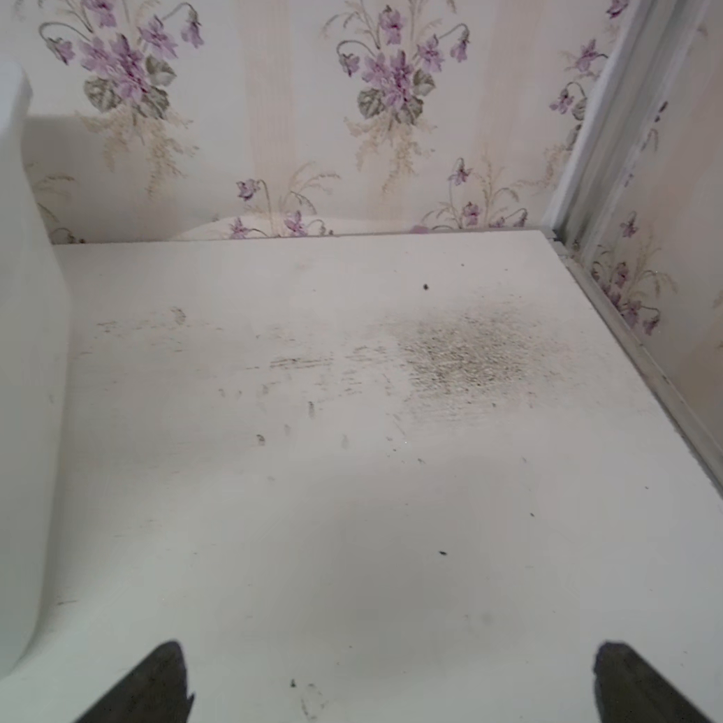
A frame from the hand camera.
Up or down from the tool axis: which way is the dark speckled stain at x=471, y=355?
down
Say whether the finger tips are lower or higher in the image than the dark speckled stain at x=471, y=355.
lower
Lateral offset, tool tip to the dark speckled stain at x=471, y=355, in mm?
67 mm to the right
